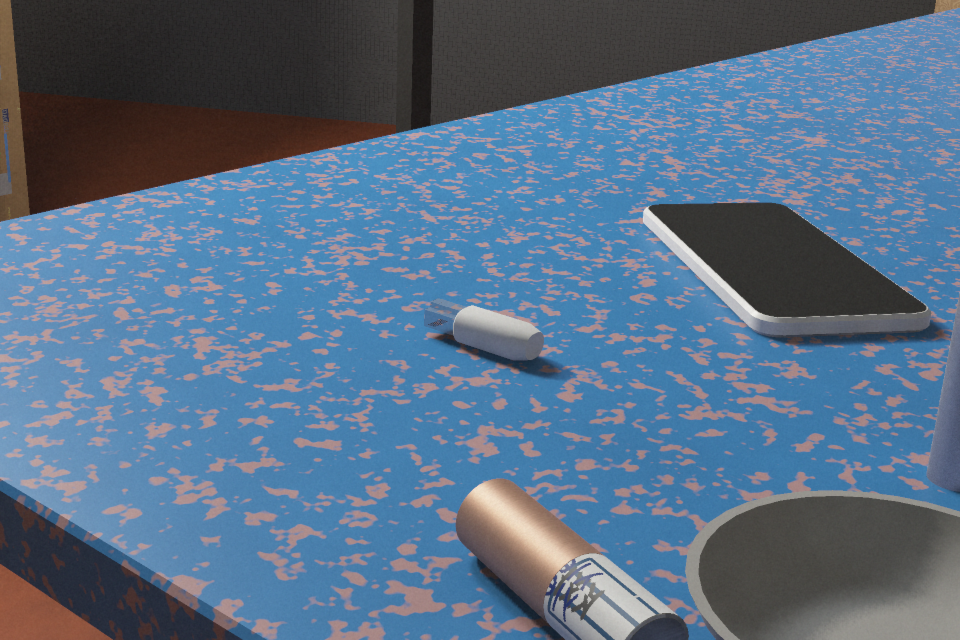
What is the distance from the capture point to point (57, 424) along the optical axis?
408mm

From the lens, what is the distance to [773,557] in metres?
0.33

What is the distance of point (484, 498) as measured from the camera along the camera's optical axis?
0.34 metres

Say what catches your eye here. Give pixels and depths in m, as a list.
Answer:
- plug (485,330): 0.469 m
- phone (784,271): 0.548 m

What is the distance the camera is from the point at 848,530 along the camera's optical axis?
1.108 ft

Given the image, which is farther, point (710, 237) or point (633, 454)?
point (710, 237)

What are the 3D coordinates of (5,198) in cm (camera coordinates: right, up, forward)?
(-91.8, 23.5, 253.3)

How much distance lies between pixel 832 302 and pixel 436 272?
0.533 feet

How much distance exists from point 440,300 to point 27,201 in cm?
227.0

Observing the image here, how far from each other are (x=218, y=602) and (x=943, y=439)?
0.21 m

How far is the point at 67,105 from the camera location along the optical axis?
4.02m

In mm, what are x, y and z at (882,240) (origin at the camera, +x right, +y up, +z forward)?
(191, 38, 622)

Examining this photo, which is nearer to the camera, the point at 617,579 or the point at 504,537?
the point at 617,579

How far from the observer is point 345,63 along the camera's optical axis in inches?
154.12

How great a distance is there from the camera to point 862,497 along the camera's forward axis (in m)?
0.34

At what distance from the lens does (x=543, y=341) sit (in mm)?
470

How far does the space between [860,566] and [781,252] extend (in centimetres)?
25.8

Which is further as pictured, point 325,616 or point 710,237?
point 710,237
